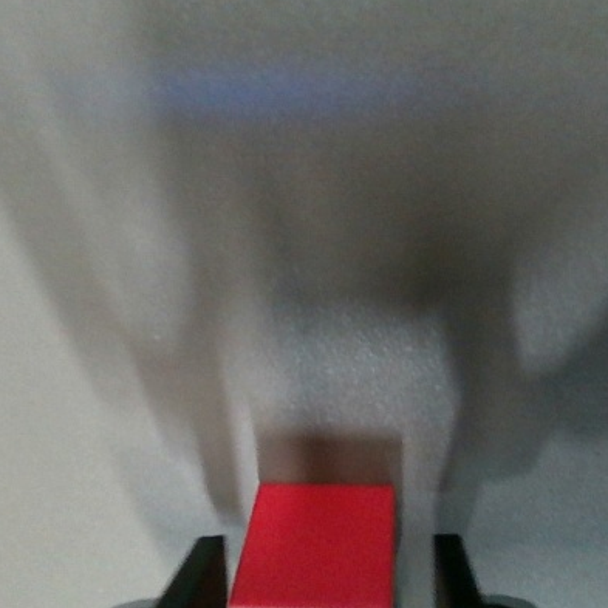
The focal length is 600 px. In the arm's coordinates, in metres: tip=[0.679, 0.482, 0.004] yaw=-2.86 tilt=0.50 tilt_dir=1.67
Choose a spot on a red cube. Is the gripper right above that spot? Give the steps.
Red cube: at (311, 596)
Spot straight below the gripper: (329, 562)
Offset right in the picture: about 0.001 m
Offset up in the picture: about 0.027 m, ignoring height (the point only appears below the landing spot because of the viewpoint)
Picture right, in the arm's axes = (cos(yaw), sin(yaw)) = (cos(-2.86), sin(-2.86)) = (-0.961, -0.278)
Picture up, in the arm's axes = (-sin(yaw), cos(yaw)) = (0.278, -0.961)
Move = offset right * picture right + offset up * picture up = 0.001 * (-0.961, -0.278) + 0.027 * (0.278, -0.961) = (0.007, -0.026) m
New position = tip + move = (0.679, 0.482) + (0.007, -0.026) = (0.686, 0.456) m
Length of the move = sqrt(0.007^2 + (-0.026)^2) = 0.027 m
Lined up (within 0.02 m)? 0.027 >= 0.02, so no
